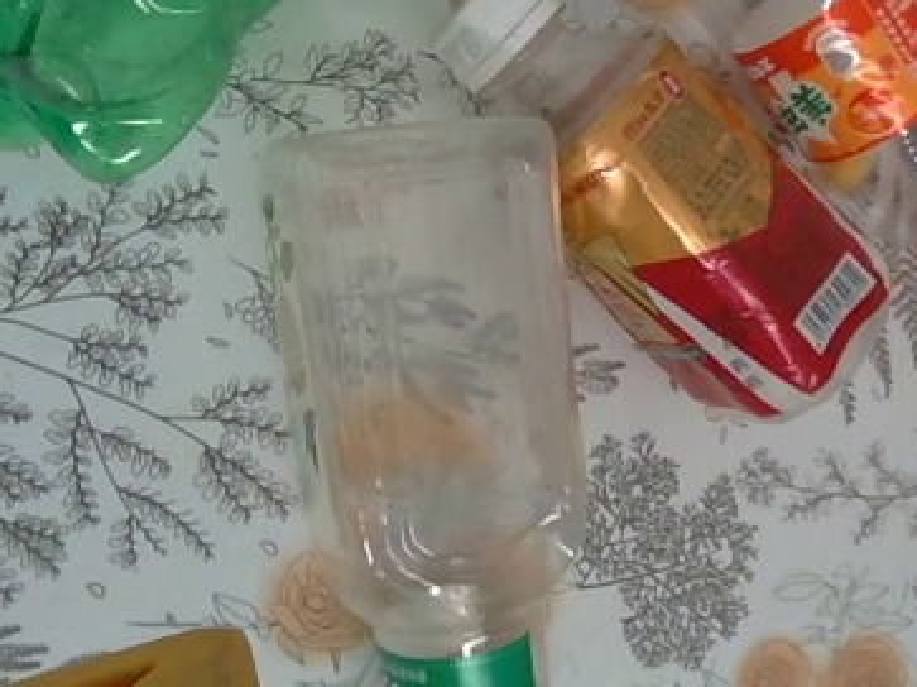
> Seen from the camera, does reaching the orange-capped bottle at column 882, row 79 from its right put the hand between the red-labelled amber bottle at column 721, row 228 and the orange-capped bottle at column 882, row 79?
no
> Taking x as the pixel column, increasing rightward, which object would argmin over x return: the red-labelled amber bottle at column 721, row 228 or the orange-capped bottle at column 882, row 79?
the red-labelled amber bottle
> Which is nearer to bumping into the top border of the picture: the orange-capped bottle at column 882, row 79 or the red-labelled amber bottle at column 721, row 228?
the orange-capped bottle
